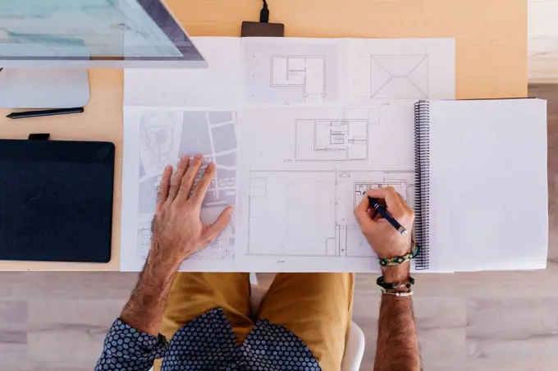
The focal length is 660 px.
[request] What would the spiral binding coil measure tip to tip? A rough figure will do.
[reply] 29 cm
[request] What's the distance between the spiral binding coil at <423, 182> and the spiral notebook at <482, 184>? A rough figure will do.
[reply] 10 cm
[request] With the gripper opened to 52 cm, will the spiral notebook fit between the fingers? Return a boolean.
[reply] true
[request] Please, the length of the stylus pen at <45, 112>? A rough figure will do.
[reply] 14 cm
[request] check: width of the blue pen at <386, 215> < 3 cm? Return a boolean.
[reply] true
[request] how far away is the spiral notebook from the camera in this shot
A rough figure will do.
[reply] 116 cm
